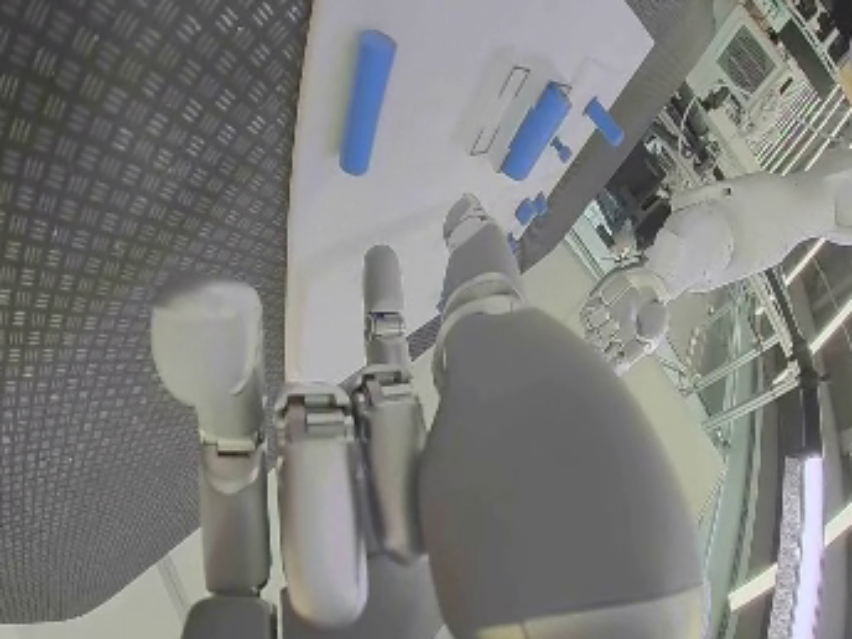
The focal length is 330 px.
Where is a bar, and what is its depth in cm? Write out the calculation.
Position in the image: (372, 100)
Endpoints: (353, 175), (378, 33)
Size in the image = √((378 − 353)² + (175 − 33)²) = 144 px
Actual size ≈ 5.0 cm
Distance = focal length × actual size ÷ size in the image = 330 × 5.0 ÷ 144 = 11.5 cm
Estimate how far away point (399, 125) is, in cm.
15.4
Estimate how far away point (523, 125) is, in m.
0.203
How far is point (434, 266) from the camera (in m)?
0.327
